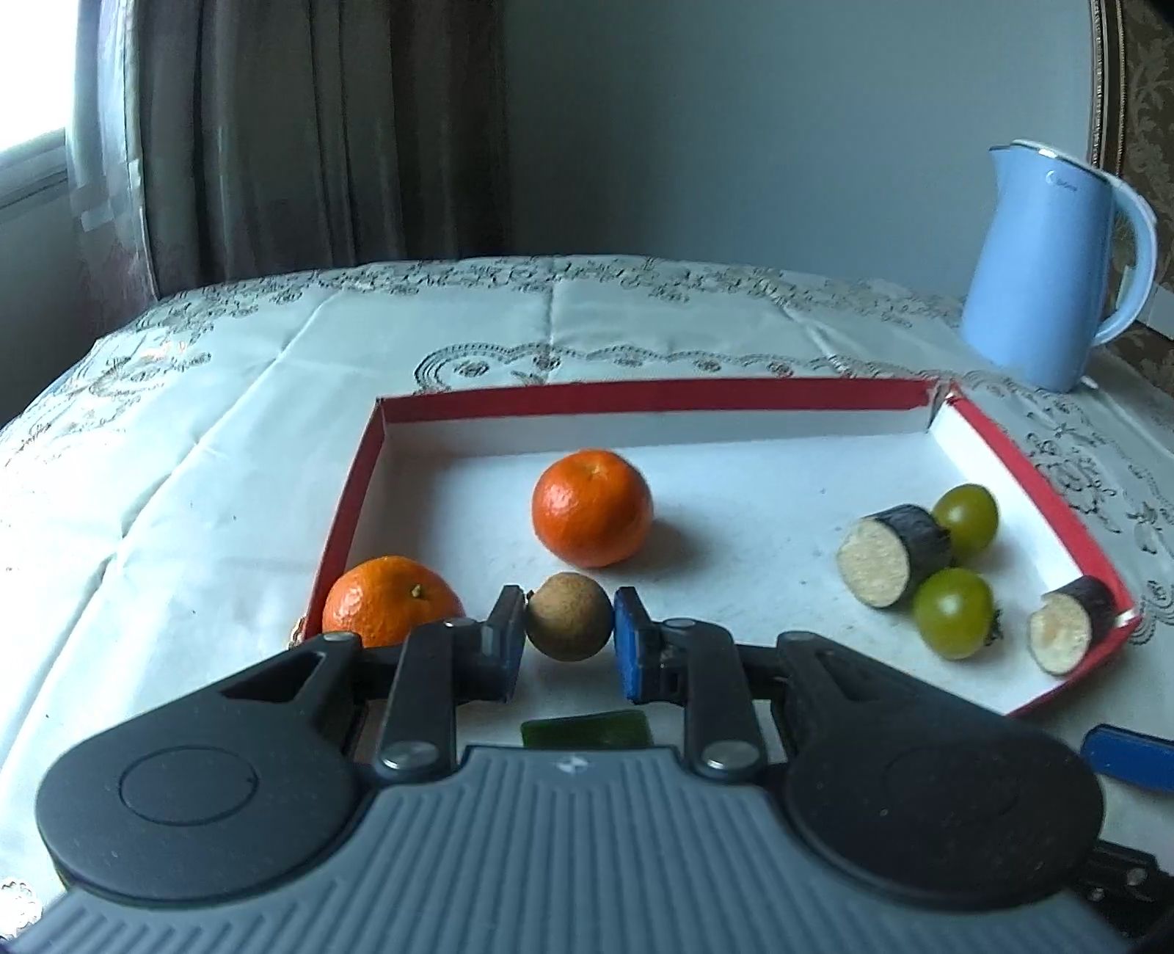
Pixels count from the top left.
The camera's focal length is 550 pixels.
Which side of the blue electric kettle would I tap, left or right as seen in the image, to move it closer to the orange located at (593,501)?
right
If the image's left-right axis were reversed, which side of the blue electric kettle would the orange located at (593,501) be on: left or right?
right
